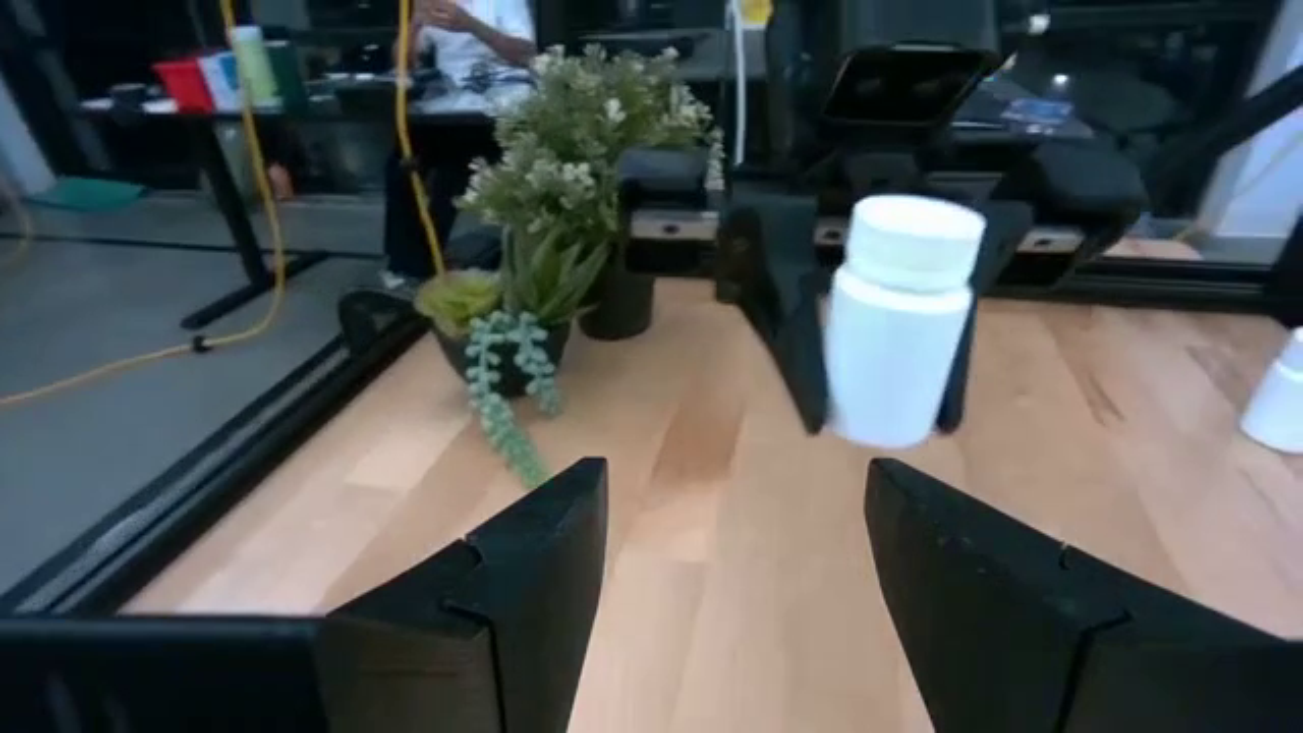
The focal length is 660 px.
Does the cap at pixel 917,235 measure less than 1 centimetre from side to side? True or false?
false

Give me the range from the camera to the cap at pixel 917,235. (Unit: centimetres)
17.8

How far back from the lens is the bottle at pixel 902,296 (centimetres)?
18.7

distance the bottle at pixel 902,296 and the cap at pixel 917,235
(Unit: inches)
0.7

